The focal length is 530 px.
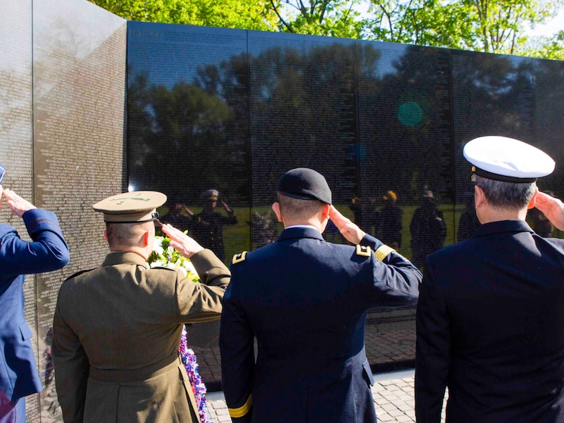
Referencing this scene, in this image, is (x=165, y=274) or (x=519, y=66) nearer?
(x=165, y=274)

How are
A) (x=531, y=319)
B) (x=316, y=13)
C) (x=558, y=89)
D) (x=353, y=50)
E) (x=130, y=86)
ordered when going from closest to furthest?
(x=531, y=319) < (x=130, y=86) < (x=353, y=50) < (x=558, y=89) < (x=316, y=13)

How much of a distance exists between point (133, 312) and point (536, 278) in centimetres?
178

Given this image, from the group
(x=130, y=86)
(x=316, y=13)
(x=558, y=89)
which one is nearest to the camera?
(x=130, y=86)

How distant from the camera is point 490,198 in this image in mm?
2312

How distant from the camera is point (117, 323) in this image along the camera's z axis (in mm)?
2470

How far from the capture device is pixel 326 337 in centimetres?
249

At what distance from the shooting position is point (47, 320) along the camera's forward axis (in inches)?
176

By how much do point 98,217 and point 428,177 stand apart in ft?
13.3

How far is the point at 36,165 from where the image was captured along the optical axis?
14.4 ft

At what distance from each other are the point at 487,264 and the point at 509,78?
5.96 metres

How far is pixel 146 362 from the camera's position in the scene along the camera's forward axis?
2.58 meters

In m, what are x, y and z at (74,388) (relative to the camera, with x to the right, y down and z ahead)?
(-1.03, 0.87, 2.64)

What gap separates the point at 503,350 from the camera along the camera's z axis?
2.24 m

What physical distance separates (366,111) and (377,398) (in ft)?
10.9

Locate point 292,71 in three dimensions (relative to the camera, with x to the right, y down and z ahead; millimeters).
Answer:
(123, -1631, 6144)

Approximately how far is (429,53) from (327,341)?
5.40 meters

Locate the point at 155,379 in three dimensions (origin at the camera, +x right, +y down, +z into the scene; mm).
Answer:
(-618, 820, 2600)

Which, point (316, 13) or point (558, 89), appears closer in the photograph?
point (558, 89)

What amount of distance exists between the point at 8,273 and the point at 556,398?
2.84 metres

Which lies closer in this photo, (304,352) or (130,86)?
(304,352)

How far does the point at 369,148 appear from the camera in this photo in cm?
646

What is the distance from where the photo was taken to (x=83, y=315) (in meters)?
2.49
